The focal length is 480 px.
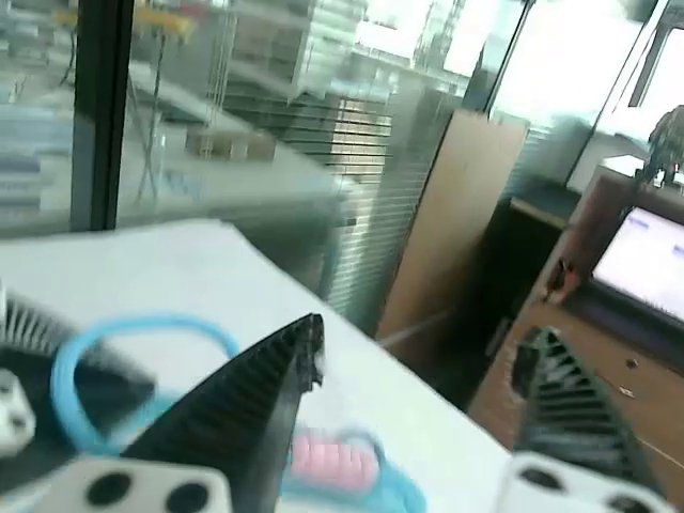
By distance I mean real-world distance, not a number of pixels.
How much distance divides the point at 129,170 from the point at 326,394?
534 mm

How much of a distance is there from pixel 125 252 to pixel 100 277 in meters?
0.087

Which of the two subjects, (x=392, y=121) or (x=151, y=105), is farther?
(x=392, y=121)

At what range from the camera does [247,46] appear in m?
0.874

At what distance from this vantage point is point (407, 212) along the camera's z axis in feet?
4.960

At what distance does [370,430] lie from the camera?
59.2cm

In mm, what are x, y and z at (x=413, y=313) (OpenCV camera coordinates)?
(235, 220, 1862)

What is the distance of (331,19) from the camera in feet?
3.173

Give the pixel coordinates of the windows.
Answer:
[449,32]

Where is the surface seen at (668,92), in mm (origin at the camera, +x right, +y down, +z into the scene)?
(1524, -793, 2322)

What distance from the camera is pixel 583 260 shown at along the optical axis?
1.469m

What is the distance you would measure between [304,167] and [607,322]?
1000 millimetres

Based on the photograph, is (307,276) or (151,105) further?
(307,276)

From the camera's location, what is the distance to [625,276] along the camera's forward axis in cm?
146.5

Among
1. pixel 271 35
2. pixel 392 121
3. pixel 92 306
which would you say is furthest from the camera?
pixel 392 121

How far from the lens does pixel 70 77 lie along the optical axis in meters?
0.714

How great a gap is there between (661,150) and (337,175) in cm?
78.1

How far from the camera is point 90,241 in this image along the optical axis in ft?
2.570
